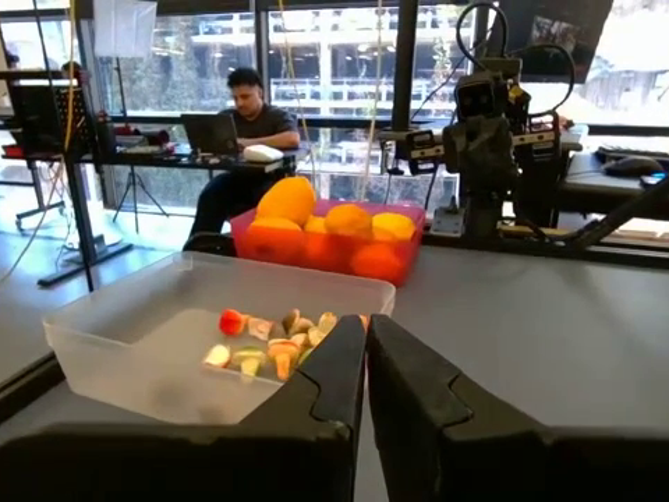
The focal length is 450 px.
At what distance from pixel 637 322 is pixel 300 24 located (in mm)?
3287

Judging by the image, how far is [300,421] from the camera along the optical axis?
0.193ft

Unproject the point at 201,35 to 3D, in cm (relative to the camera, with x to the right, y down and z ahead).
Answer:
(-98.9, -160.0, 333.8)

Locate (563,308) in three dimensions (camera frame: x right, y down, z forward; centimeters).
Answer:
(27.4, 6.9, 54.2)

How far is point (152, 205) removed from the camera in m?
3.692

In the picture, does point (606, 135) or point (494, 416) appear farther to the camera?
point (606, 135)

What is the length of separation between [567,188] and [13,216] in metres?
4.281

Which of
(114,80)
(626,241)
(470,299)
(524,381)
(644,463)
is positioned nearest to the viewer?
(644,463)

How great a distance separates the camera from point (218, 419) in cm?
31.8

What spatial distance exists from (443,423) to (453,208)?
84.9 cm

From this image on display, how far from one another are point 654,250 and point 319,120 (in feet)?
9.503

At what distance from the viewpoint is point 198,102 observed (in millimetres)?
3464

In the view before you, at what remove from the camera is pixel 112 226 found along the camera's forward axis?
366.2 centimetres

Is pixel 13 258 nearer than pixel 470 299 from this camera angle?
No

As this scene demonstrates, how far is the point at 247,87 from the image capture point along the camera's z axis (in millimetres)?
2410

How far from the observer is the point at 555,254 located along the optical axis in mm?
711

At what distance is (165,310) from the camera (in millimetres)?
489
